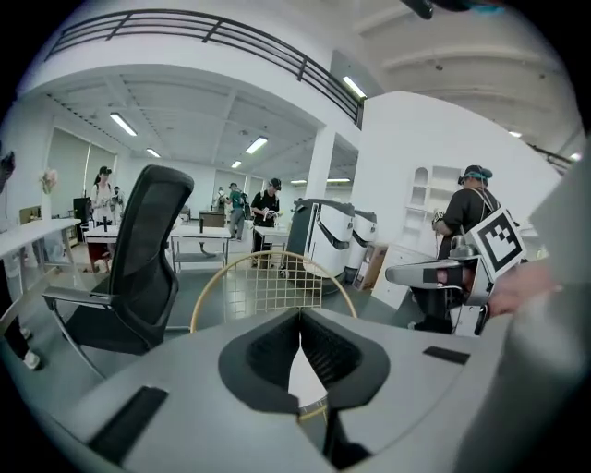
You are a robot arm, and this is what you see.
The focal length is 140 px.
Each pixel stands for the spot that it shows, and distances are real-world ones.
est. distance the point at [306, 158] to the point at [314, 161]: 220 cm
the point at [306, 158] distance from lens: 394 cm
the point at [227, 297] depth estimate: 126 cm
farthest of the point at [415, 191] and the point at [289, 196]: the point at [289, 196]
the point at [314, 161] depth from viewpoint: 209 cm
